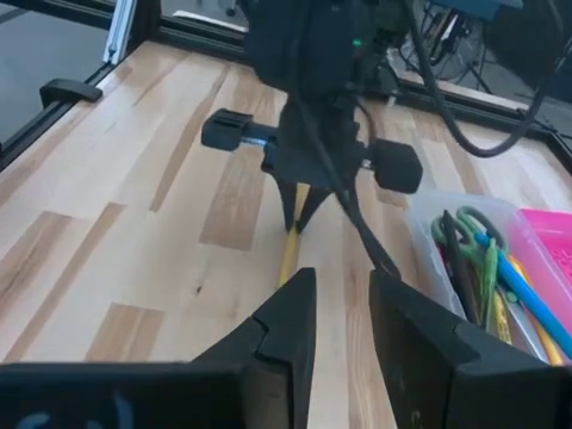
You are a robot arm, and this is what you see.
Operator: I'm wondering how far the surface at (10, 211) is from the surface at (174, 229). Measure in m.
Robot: roughly 0.130 m
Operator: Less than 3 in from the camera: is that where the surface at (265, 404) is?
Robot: Yes.
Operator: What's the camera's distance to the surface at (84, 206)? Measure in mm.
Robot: About 350 mm.
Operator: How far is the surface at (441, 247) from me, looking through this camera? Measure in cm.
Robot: About 39.0 cm from the camera.
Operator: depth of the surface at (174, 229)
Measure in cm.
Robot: 35.1 cm or so.
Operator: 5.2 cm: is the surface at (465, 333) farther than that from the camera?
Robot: Yes.
